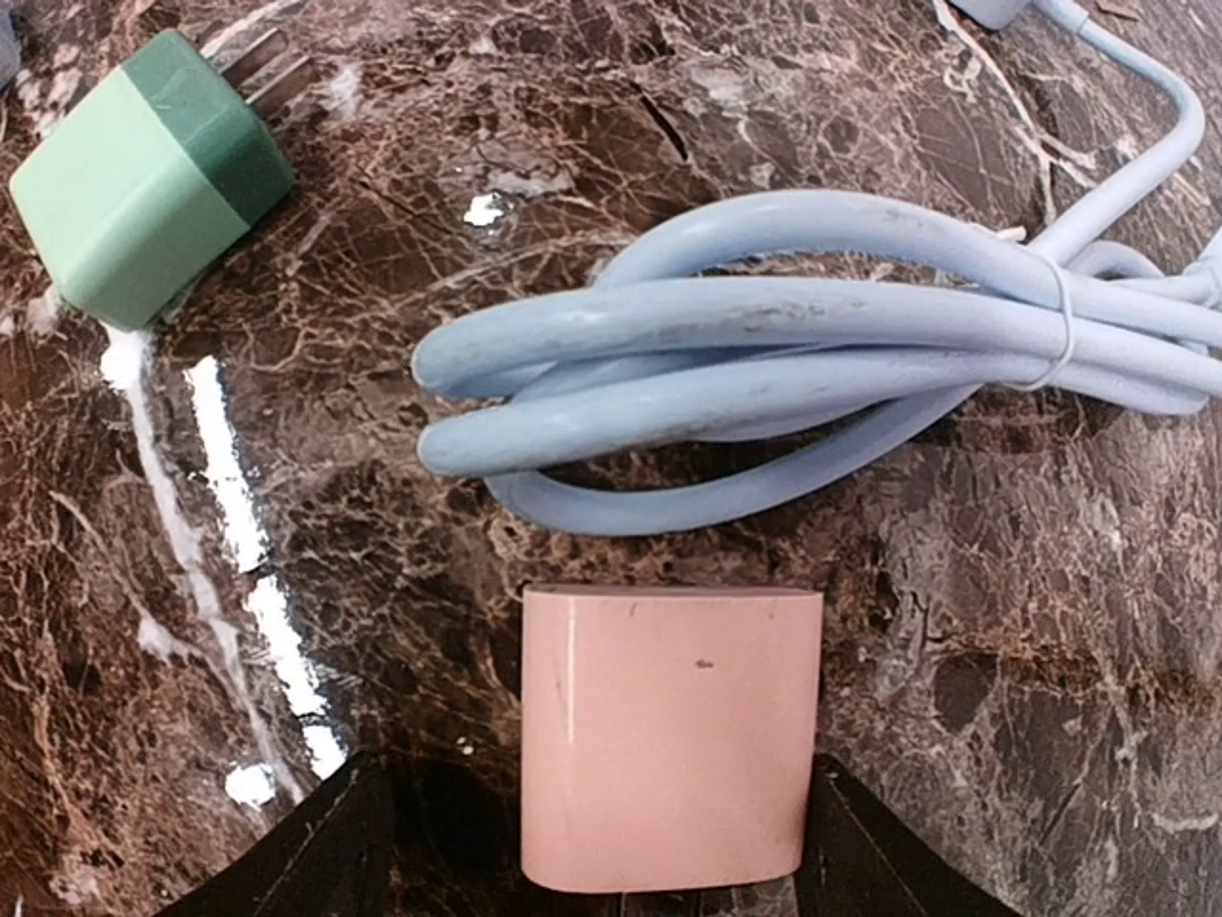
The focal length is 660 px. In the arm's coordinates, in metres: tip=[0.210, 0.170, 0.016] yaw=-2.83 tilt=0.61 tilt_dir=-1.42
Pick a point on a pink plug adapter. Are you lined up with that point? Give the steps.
Pink plug adapter: at (673, 698)
Where the gripper would land if it went straight down: (595, 792)
Error right in the picture ≈ 0.007 m
Error up in the picture ≈ 0.020 m
Picture right, in the arm's axes = (cos(yaw), sin(yaw)) = (cos(-2.83), sin(-2.83)) = (-0.952, -0.307)
Picture up, in the arm's axes = (-sin(yaw), cos(yaw)) = (0.307, -0.952)
Move = error right × picture right + error up × picture up = 0.007 × (-0.952, -0.307) + 0.020 × (0.307, -0.952) = (-0.001, -0.021) m
Goal = tip + move = (0.210, 0.170) + (-0.001, -0.021) = (0.209, 0.149) m
Length of the move = √((-0.001)² + (-0.021)²) = 0.021 m
Lined up (within 0.02 m)? 0.021 ≥ 0.02, so no
